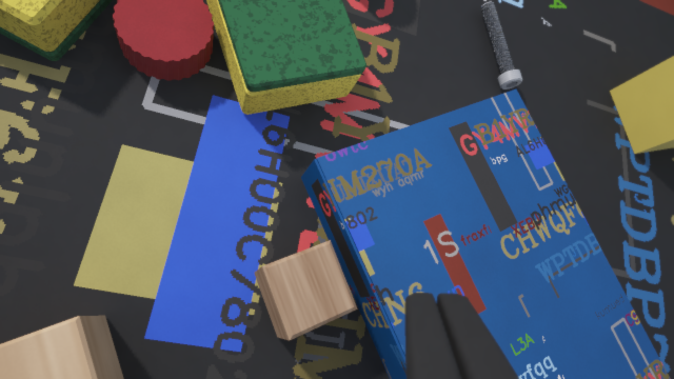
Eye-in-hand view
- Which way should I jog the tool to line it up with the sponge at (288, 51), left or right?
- left
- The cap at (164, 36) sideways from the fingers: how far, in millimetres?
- 98 mm to the left
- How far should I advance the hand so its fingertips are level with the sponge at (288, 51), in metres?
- roughly 0.103 m
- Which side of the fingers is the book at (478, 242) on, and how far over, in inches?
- 1.5 in to the right
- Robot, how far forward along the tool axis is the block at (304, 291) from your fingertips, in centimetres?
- roughly 4.2 cm
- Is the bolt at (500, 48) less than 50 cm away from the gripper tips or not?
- yes
